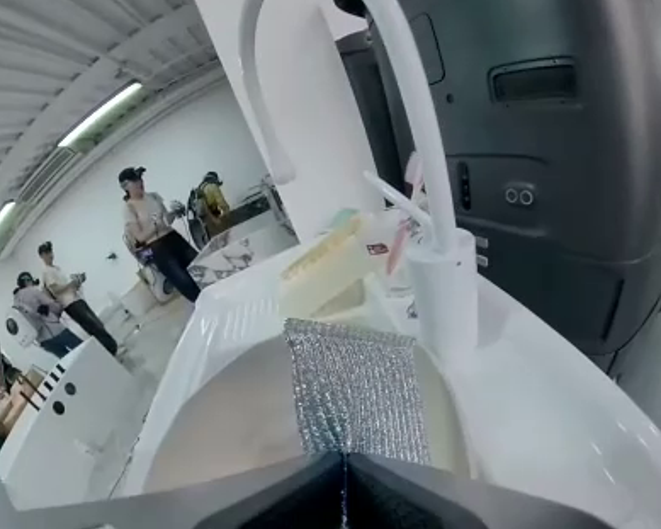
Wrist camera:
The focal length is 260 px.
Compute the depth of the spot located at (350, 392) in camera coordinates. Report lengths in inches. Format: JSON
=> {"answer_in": 4.4}
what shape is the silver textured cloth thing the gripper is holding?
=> roughly rectangular
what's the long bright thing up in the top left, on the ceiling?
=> It's a ceiling light.
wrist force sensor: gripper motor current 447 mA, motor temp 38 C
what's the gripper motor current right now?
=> The gripper motor current is 447 mA.
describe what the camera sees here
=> A gripper holds a shiny silver cloth-like piece over a white sink, with a few people standing in a white-walled workspace in the background.
